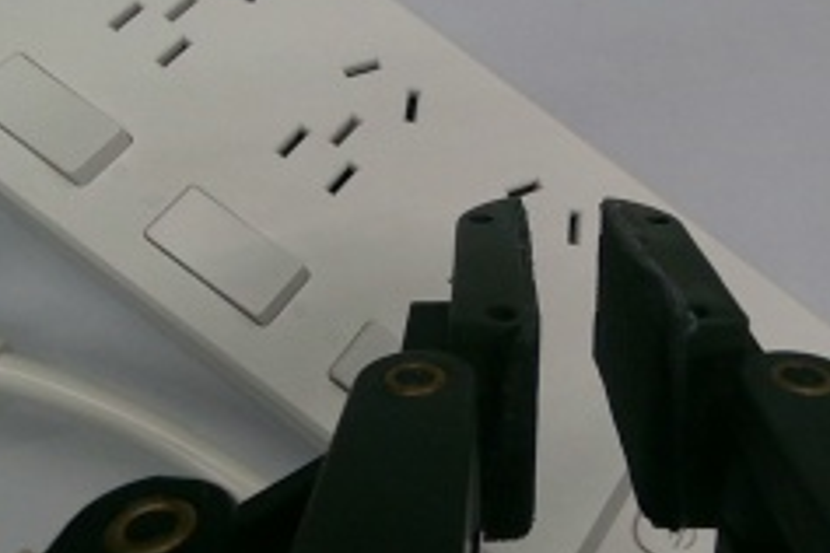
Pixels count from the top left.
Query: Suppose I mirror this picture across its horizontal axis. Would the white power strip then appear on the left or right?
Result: left
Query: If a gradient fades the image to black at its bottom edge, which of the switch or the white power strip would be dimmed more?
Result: the switch
